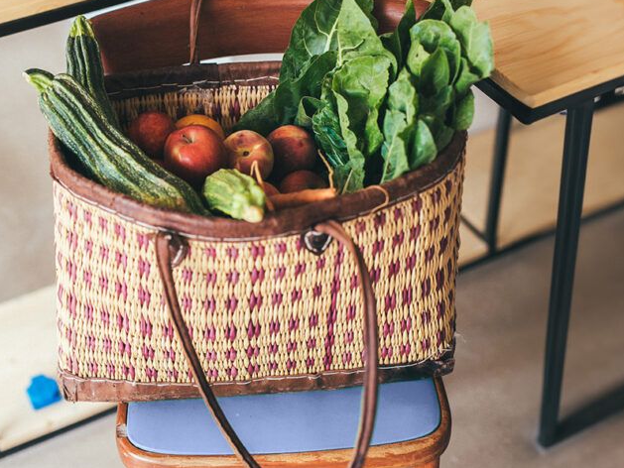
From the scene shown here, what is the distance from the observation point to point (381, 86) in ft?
3.88

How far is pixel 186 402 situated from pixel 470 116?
1.58 ft

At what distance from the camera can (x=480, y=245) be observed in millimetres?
2245

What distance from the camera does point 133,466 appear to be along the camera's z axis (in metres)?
1.24

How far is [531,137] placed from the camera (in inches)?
99.9

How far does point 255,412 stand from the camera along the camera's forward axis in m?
1.25

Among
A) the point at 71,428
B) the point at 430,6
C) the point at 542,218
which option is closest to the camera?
the point at 430,6

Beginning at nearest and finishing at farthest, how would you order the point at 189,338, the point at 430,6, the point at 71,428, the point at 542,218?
the point at 189,338 < the point at 430,6 < the point at 71,428 < the point at 542,218

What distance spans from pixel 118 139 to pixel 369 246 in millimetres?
301

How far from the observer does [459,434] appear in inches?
74.2

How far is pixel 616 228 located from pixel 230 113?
4.08 ft

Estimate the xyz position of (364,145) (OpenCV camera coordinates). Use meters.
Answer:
(0.06, -0.10, 1.21)

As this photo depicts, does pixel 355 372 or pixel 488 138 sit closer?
pixel 355 372

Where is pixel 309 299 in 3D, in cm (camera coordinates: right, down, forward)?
(0, 7, 113)

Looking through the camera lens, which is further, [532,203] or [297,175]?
[532,203]

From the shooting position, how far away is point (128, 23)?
4.44 feet

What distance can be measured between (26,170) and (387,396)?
145 centimetres

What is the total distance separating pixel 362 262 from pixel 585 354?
44.8 inches

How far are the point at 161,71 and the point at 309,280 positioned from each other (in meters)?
0.39

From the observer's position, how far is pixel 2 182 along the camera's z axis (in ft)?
8.05

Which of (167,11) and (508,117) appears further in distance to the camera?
(508,117)

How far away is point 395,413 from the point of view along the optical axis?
1255 millimetres

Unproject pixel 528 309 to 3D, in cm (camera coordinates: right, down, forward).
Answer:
(44, 15, 213)
